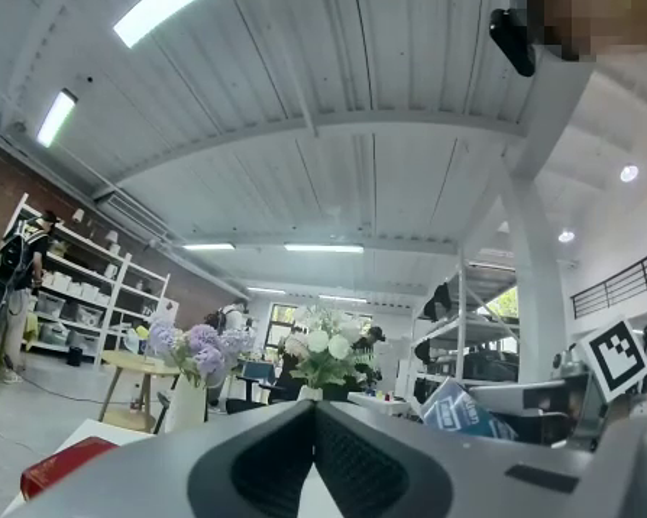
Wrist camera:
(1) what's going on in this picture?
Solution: a gripper's dark jaws are in the foreground of a large indoor space with vases of flowers, a wooden stool, white shelving and a person standing off to the left.
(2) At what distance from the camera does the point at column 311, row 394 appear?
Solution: 409 millimeters
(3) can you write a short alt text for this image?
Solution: wide-angle view of a bright workshop with a high white ceiling, flower arrangements and storage shelves.
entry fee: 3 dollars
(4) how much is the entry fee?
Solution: 3 dollars
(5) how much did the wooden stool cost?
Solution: the photo doesn't show what the stool cost, so i can't tell.
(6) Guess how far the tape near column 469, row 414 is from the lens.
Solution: 127 millimeters
